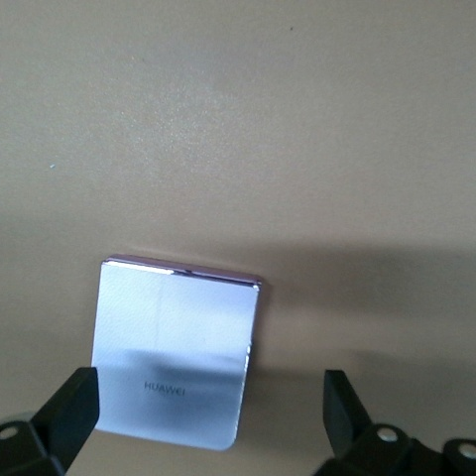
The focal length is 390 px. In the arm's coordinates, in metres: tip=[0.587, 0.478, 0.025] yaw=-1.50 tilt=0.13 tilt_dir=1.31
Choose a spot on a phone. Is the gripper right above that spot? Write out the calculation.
Phone: at (175, 322)
Spot straight below the gripper: (220, 366)
Error right in the picture ~ -0.021 m
Error up in the picture ~ 0.021 m
Picture right, in the arm's axes = (cos(yaw), sin(yaw)) = (cos(-1.50), sin(-1.50)) = (0.071, -0.997)
Picture up, in the arm's axes = (-sin(yaw), cos(yaw)) = (0.997, 0.071)
Move = error right * picture right + error up * picture up = -0.021 * (0.071, -0.997) + 0.021 * (0.997, 0.071) = (0.019, 0.022) m
Goal = tip + move = (0.587, 0.478) + (0.019, 0.022) = (0.606, 0.500) m
Distance to move = sqrt(0.019**2 + 0.022**2) = 0.029 m
Lined up (within 0.02 m)? 0.029 >= 0.02, so no
